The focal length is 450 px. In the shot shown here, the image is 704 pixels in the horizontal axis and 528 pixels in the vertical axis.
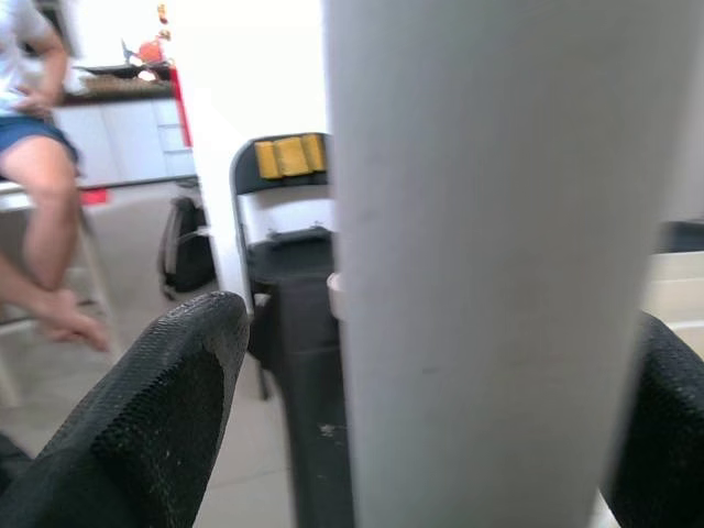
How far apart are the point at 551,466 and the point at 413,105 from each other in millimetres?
51

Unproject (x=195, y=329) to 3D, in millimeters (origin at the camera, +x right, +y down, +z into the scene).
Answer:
(-27, 12, 75)

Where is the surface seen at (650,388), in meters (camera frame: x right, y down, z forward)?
(0.041, 0.018, 0.063)

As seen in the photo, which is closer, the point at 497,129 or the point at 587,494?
the point at 497,129

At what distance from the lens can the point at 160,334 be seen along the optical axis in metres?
0.072

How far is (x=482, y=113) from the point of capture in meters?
0.043

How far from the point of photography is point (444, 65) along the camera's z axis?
4.2 centimetres

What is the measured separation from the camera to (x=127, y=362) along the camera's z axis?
6.7 cm

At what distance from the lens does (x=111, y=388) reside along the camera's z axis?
63 mm

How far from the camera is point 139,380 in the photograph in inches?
2.50

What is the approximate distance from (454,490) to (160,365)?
0.149ft

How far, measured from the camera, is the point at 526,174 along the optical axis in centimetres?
4.6

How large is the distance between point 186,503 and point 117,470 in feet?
0.052

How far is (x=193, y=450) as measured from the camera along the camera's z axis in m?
0.069

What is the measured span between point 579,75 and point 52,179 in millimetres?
1180

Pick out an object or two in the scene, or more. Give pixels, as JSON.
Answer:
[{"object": "black folding chair", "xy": [257, 178]}, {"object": "seated person", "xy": [43, 165]}, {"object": "leg", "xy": [495, 275]}]
